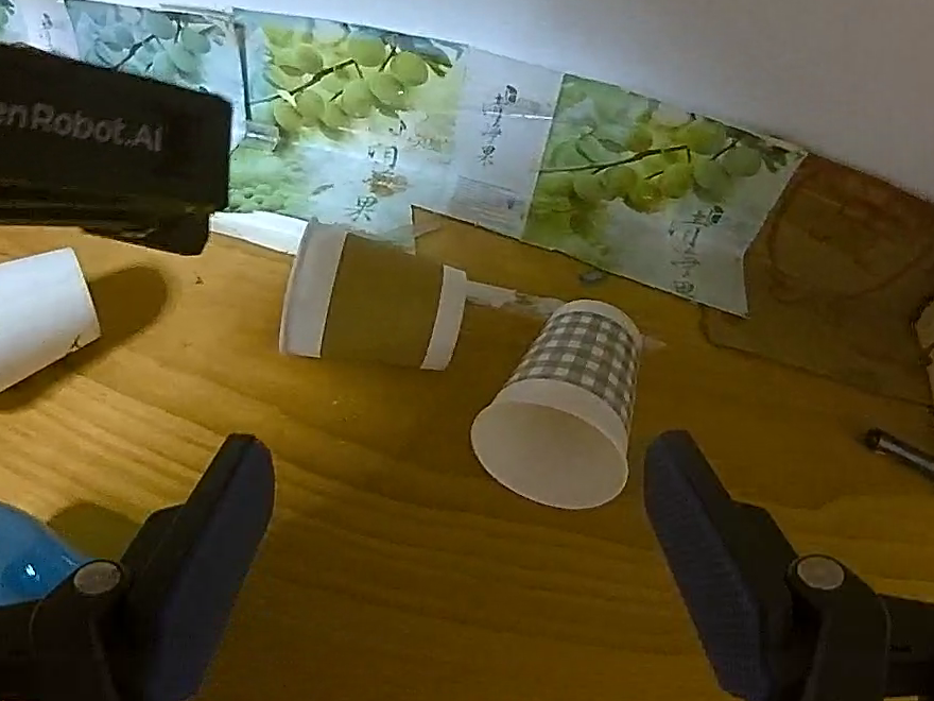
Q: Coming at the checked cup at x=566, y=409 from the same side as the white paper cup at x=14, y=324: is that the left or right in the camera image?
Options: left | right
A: left
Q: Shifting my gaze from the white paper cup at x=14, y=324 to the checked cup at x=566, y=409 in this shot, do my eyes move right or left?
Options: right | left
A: right
